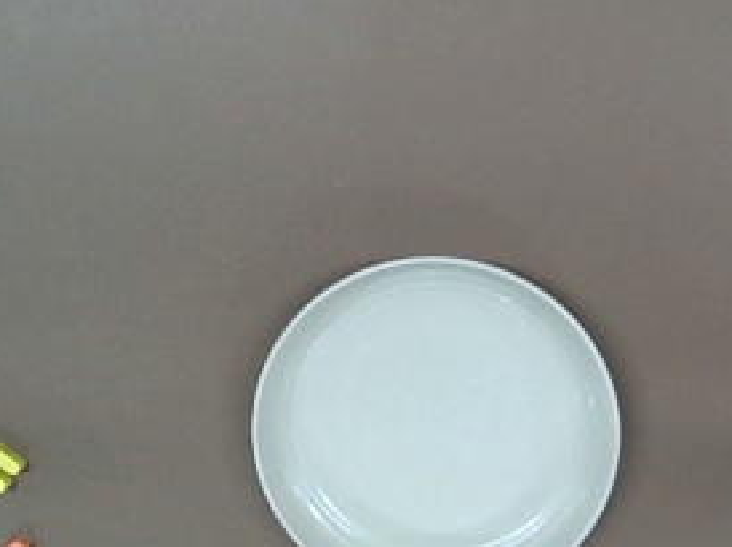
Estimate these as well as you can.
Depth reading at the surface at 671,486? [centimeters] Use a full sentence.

From where the picture was taken, the surface at 671,486 is about 56.6 cm away.

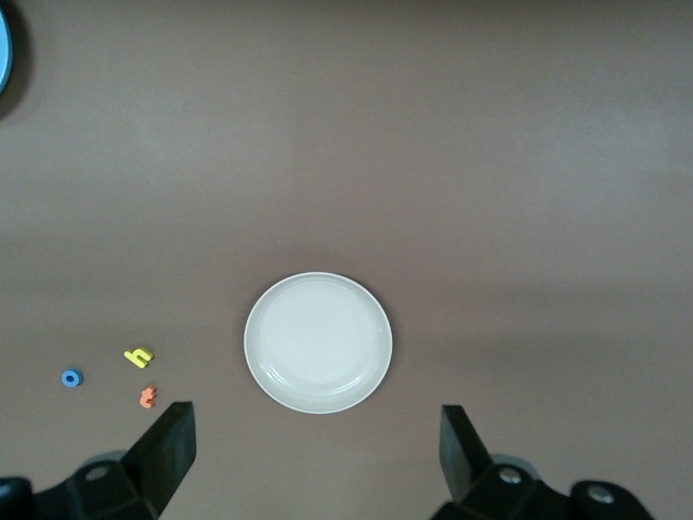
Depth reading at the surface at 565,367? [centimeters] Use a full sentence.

From where the picture was taken, the surface at 565,367 is about 58.2 cm away.

